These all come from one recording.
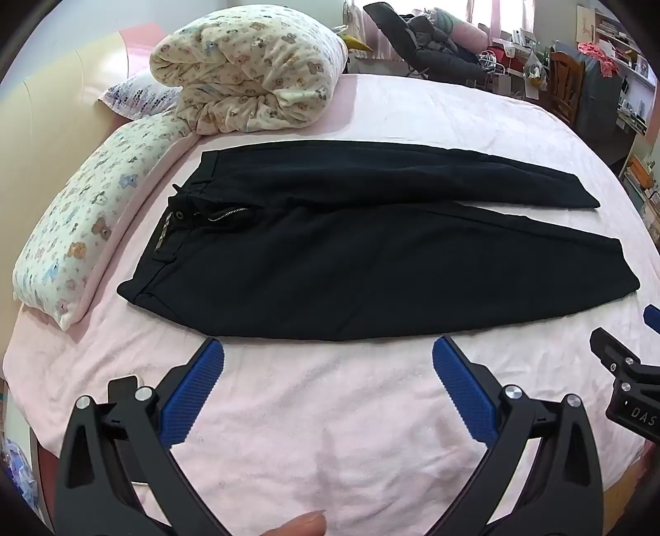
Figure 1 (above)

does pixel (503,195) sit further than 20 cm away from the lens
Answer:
Yes
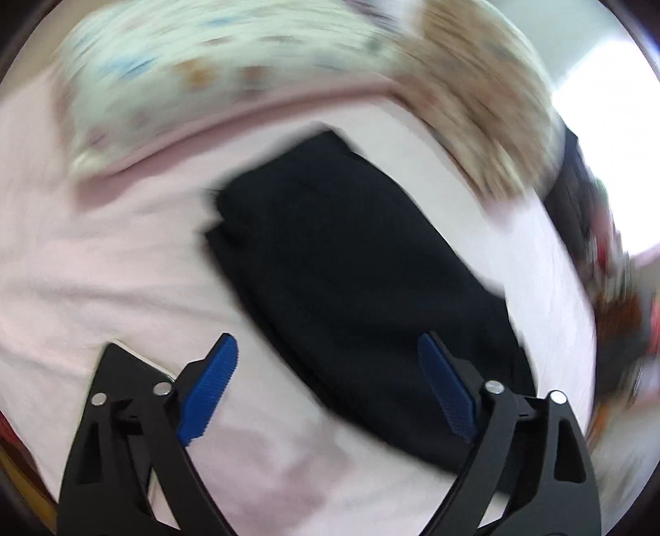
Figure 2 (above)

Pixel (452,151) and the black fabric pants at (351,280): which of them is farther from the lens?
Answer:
Between pixel (452,151) and the black fabric pants at (351,280), the more distant from the lens is pixel (452,151).
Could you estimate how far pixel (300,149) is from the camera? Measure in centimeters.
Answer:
From the viewpoint of this photo, pixel (300,149) is 24.0 cm away.
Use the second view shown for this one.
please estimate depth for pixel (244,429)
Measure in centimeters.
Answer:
From the lens, pixel (244,429) is about 16.7 cm away.
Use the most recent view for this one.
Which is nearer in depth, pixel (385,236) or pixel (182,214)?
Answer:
Depth-wise, of pixel (385,236) and pixel (182,214), the nearer is pixel (182,214).
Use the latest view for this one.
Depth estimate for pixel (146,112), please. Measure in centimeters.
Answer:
The z-distance from the camera to pixel (146,112) is 14.4 cm.
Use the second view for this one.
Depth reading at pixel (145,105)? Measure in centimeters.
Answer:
The depth of pixel (145,105) is 13.9 cm.
